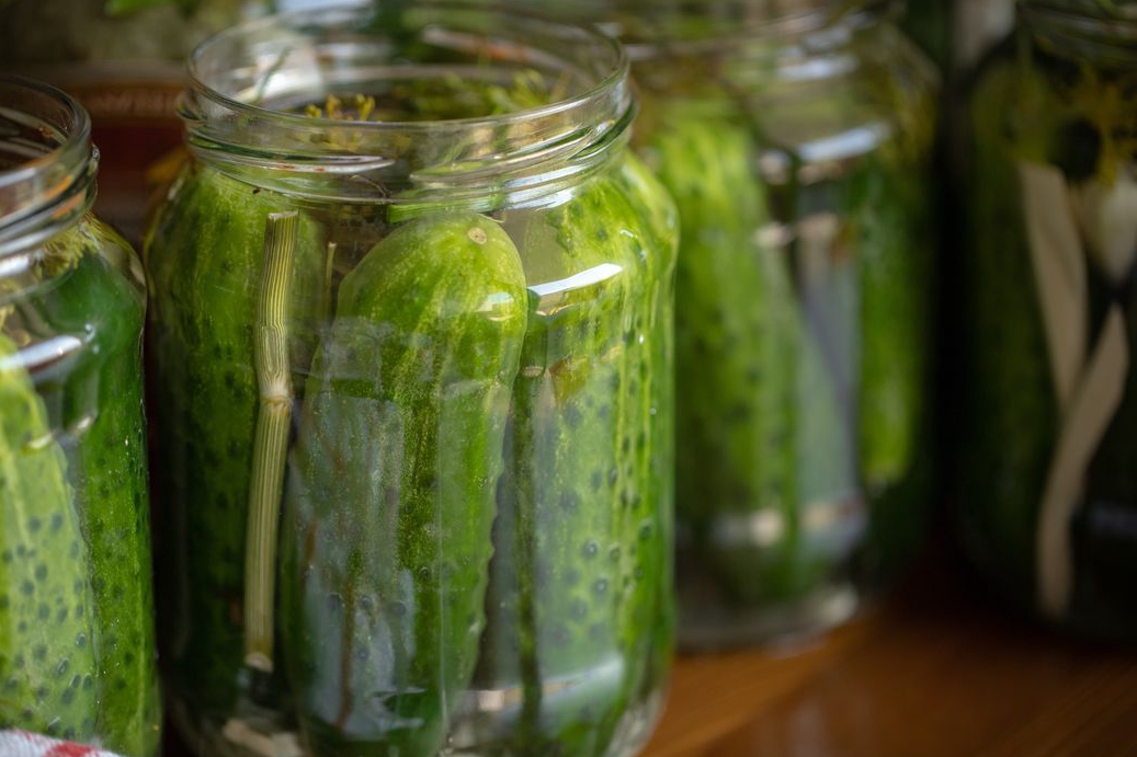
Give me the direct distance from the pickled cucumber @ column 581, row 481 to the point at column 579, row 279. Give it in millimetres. 39mm
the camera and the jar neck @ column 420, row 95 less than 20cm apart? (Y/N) N
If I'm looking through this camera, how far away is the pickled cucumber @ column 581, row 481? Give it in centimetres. 45.6cm
